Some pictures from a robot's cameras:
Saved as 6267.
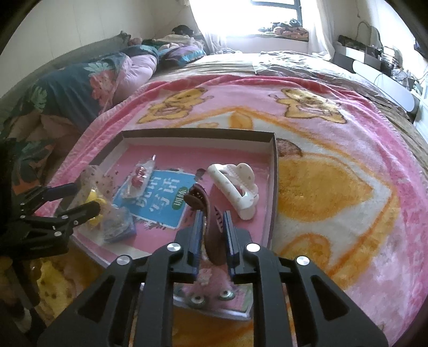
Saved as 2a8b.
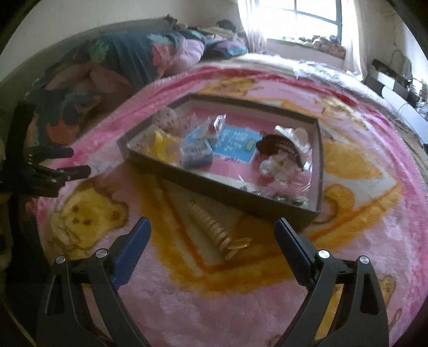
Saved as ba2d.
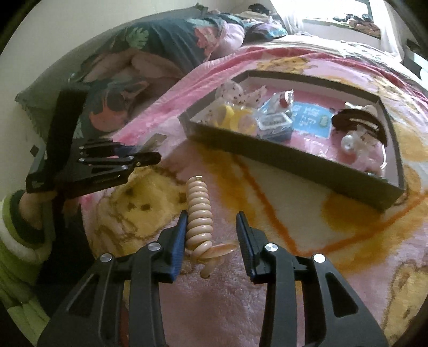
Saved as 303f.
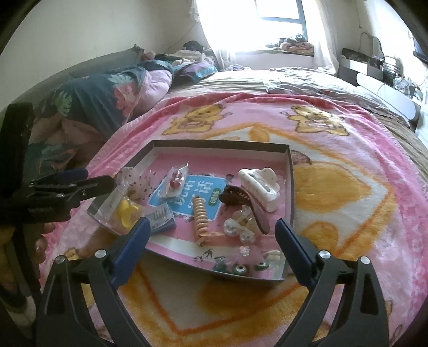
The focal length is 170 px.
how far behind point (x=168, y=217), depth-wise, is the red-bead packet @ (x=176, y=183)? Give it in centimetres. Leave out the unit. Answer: 5.2
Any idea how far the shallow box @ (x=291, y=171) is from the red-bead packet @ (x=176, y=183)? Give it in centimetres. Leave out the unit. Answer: 17.9
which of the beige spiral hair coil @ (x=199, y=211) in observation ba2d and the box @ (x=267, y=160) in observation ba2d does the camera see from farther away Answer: box
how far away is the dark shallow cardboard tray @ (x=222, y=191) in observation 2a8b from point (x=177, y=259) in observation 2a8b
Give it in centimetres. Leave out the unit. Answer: 8.5
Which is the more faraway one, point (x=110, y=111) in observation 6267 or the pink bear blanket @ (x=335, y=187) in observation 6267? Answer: point (x=110, y=111) in observation 6267
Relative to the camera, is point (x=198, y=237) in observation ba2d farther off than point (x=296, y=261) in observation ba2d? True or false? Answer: true
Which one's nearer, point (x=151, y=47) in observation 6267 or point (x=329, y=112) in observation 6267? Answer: point (x=329, y=112) in observation 6267
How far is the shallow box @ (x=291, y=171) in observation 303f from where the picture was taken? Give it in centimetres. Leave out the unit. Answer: 22.3
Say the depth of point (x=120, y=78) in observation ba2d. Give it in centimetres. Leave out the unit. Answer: 50.1
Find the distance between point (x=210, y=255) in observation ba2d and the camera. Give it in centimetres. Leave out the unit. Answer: 9.0
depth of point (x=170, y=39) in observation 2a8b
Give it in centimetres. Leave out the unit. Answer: 49.9
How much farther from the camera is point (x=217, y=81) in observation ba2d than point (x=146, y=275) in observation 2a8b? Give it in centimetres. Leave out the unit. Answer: 29.5
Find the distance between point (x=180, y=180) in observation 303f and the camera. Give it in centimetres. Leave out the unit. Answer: 26.5
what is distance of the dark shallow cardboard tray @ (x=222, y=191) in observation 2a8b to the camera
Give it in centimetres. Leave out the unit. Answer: 17.2
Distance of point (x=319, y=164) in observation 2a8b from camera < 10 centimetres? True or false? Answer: false
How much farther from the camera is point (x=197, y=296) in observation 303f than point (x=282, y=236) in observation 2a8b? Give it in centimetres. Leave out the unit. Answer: 4.6
